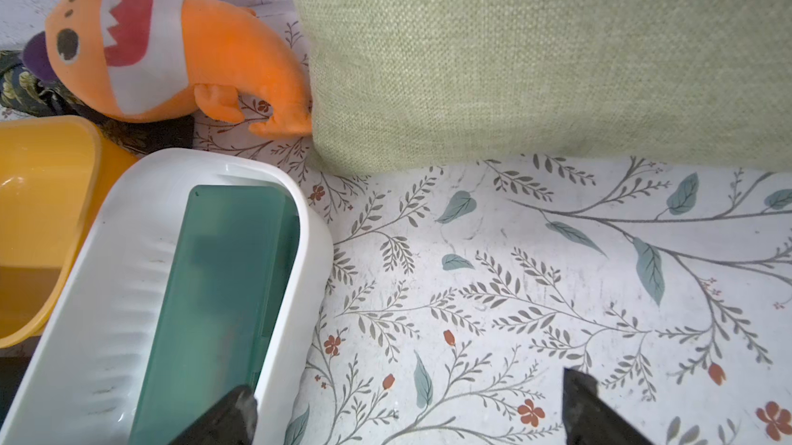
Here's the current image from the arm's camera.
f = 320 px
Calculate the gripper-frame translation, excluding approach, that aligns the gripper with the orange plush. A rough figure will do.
left: 0.20 meters, up: 0.09 meters

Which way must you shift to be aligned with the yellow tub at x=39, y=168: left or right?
left

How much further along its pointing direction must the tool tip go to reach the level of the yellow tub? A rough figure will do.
0.24 meters

